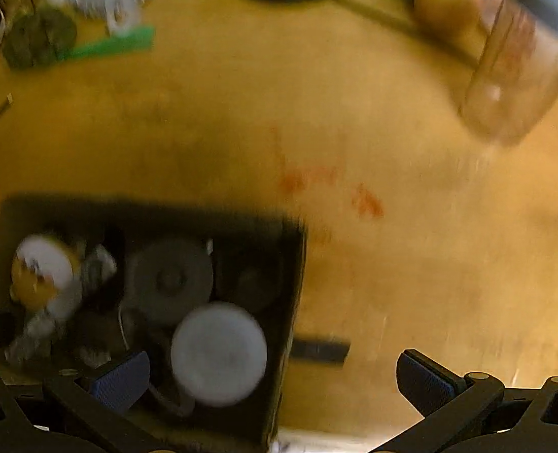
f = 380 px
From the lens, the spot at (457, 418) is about 6.5cm away.
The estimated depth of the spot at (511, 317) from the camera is 23.7cm.
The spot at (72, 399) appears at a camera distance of 6.9cm.
